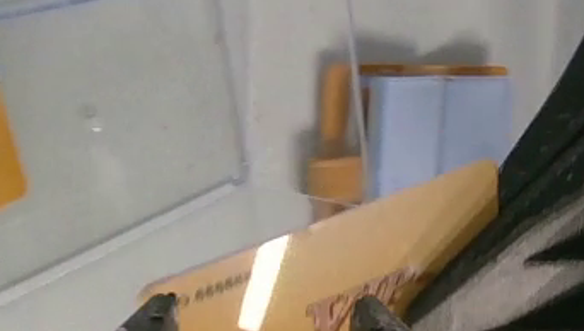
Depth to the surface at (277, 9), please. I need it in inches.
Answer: 12.3in
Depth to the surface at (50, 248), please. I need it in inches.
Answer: 9.6in
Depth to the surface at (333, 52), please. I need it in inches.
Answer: 13.5in
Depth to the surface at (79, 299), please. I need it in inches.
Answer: 10.0in
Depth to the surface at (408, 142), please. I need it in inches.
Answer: 14.5in
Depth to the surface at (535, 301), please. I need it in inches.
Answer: 7.2in
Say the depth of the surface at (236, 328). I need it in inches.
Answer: 6.5in
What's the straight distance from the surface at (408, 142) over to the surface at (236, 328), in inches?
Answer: 8.7in
